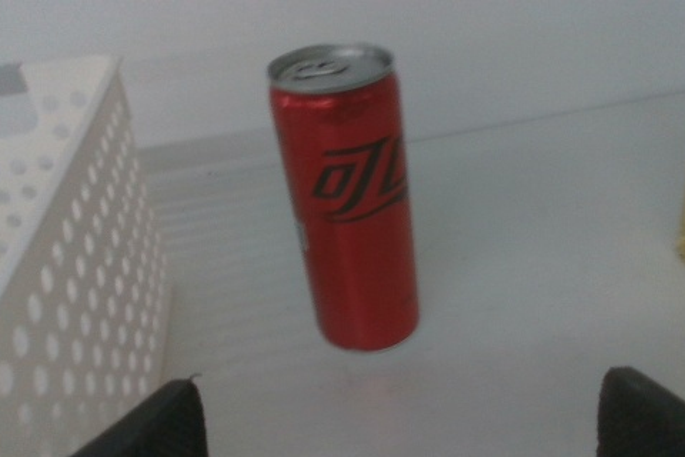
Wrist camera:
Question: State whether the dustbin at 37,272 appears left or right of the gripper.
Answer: left

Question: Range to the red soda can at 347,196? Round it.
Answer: approximately 27 centimeters

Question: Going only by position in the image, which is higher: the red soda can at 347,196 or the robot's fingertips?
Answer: the red soda can at 347,196

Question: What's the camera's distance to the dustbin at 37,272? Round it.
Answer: approximately 19 centimeters

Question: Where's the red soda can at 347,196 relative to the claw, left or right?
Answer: left

